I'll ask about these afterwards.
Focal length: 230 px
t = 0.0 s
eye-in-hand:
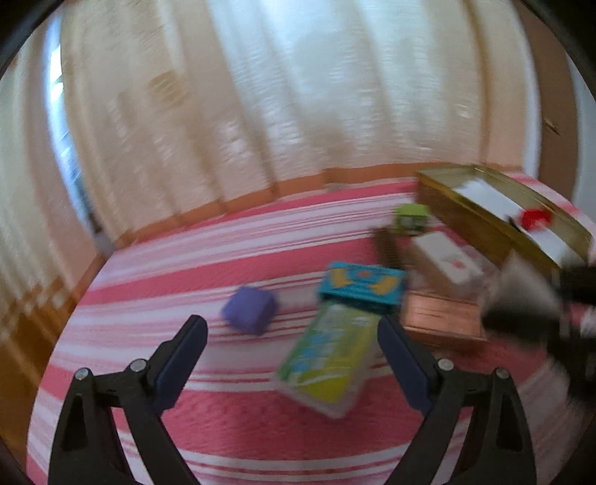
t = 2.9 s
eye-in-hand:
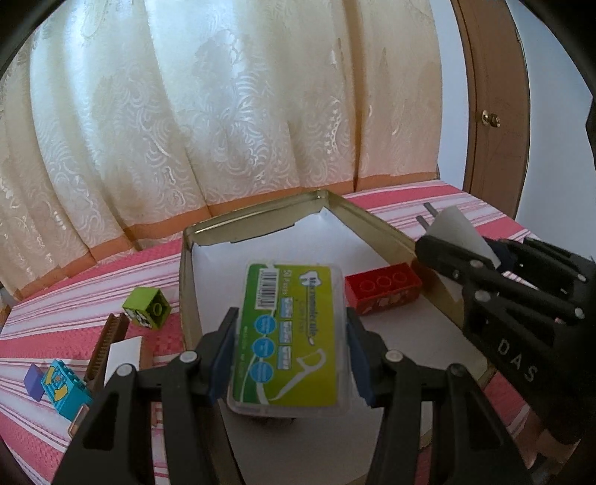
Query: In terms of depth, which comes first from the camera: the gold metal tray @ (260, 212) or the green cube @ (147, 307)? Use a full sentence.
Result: Comparing the gold metal tray @ (260, 212) and the green cube @ (147, 307), the smaller distance from the camera belongs to the green cube.
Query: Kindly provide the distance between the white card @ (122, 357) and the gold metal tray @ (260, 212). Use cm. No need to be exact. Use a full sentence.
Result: In the real scene, the white card @ (122, 357) and the gold metal tray @ (260, 212) are separated by 24 centimeters, point to point.
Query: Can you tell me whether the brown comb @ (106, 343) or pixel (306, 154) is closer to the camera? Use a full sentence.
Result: Between the brown comb @ (106, 343) and pixel (306, 154), the one closer to the camera is the brown comb @ (106, 343).
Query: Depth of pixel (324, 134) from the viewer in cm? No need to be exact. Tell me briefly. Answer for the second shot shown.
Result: The range from the camera to pixel (324, 134) is 34 centimeters.
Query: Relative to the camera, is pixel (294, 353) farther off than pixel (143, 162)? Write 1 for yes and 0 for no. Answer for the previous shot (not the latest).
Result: 0
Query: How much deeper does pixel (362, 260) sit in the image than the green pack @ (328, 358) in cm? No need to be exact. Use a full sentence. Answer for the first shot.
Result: The extra depth of pixel (362, 260) over the green pack @ (328, 358) is 11 centimeters.
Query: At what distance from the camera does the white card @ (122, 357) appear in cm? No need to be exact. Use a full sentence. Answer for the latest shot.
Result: The range from the camera to the white card @ (122, 357) is 14 centimeters.
